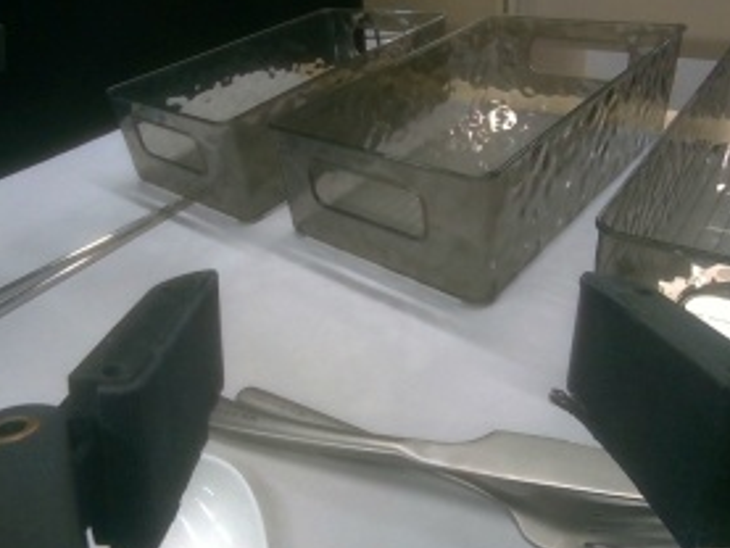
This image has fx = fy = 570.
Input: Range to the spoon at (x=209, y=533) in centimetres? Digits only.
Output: 21.7
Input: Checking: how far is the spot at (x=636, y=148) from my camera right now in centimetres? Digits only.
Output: 40.5
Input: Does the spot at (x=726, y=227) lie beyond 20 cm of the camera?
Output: Yes.
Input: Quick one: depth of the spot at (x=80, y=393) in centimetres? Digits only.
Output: 7.2
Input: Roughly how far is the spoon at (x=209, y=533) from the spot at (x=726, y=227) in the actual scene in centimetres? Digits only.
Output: 31.8
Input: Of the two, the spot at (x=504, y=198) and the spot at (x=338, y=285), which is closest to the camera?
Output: spot at (x=504, y=198)
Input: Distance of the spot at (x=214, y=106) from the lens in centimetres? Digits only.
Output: 51.6
